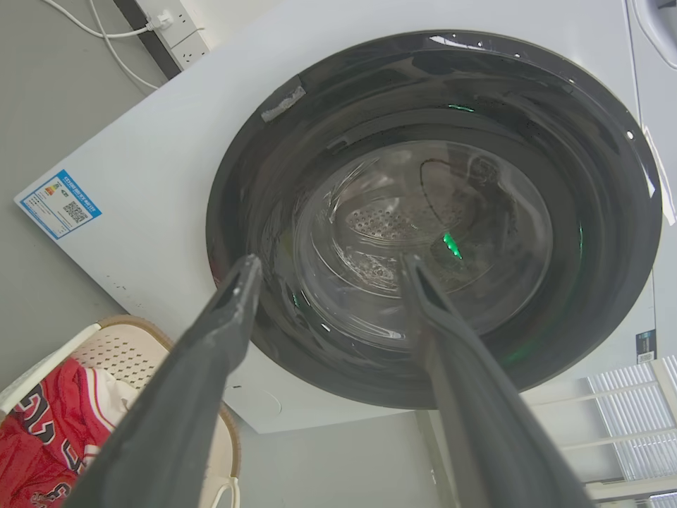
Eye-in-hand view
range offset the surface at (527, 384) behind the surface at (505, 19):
198 millimeters
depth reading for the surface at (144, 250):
485 millimeters
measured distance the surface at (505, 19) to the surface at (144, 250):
499 millimeters
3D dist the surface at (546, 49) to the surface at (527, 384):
409 millimeters
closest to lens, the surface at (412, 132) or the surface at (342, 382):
The surface at (412, 132)
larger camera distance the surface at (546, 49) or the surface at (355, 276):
The surface at (355, 276)
